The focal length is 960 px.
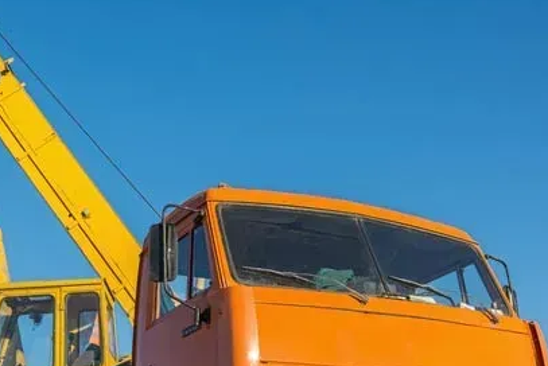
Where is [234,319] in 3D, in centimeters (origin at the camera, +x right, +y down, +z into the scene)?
(-24, 83, 580)

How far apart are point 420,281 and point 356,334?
1.15 meters

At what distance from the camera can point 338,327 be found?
19.8 ft

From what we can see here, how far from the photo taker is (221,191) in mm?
6871

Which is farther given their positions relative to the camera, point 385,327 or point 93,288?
point 93,288

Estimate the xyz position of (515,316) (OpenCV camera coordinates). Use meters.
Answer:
(1.74, 0.99, 7.14)

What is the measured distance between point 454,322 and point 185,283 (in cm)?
187

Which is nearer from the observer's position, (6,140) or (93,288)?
(93,288)

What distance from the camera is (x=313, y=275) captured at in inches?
259

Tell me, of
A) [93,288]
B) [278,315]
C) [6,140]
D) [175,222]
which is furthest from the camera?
[6,140]

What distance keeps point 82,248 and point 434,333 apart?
22.7ft

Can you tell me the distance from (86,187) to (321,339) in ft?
24.5

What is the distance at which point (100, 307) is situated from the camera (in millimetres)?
10262

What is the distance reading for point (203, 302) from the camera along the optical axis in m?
6.24

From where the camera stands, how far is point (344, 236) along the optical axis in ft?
22.9

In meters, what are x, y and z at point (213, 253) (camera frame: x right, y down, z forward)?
(-0.41, 0.48, 6.45)

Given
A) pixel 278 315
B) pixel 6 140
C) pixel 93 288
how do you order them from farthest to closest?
1. pixel 6 140
2. pixel 93 288
3. pixel 278 315

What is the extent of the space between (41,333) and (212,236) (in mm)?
4258

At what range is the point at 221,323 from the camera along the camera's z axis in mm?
5927

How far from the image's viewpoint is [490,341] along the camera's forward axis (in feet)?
21.8

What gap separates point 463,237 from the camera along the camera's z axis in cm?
767

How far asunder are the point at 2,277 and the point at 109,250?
5.01 feet

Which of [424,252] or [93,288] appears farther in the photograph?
[93,288]
